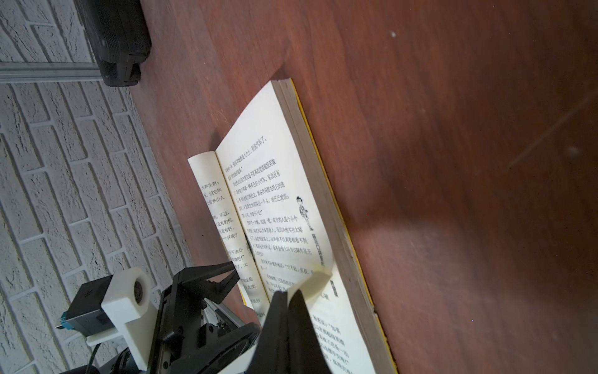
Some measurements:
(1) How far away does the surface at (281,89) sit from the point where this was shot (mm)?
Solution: 125
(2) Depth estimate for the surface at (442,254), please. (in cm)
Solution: 9.2
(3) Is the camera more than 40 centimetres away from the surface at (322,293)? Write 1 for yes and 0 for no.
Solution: 0
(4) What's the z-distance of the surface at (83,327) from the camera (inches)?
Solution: 6.9
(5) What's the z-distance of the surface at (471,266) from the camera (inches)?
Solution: 3.4
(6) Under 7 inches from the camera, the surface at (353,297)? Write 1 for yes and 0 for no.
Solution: 1
